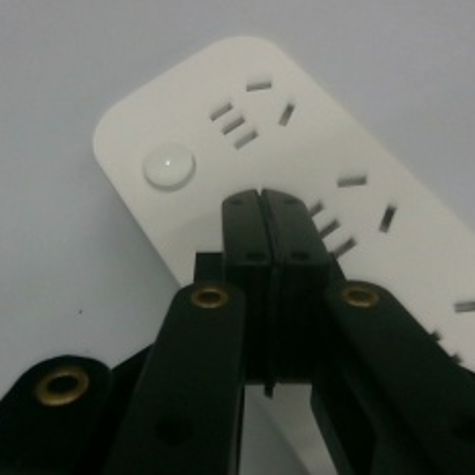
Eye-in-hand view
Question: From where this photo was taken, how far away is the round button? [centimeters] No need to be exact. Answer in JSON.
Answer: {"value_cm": 13}

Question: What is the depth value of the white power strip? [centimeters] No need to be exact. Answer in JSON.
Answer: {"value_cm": 13}

